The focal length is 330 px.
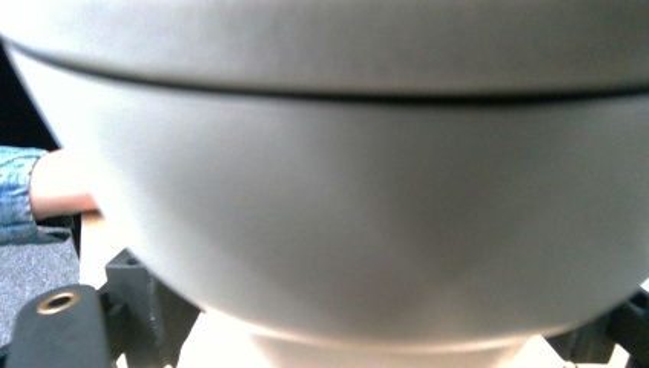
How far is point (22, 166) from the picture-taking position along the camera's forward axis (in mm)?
262

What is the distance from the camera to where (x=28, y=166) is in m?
0.263

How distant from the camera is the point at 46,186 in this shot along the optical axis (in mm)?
265

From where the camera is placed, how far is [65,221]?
1.035 ft

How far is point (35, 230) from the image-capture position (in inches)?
11.09

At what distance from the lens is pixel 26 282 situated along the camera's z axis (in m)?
1.070

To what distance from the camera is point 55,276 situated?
109.1 cm

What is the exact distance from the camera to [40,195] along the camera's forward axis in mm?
264
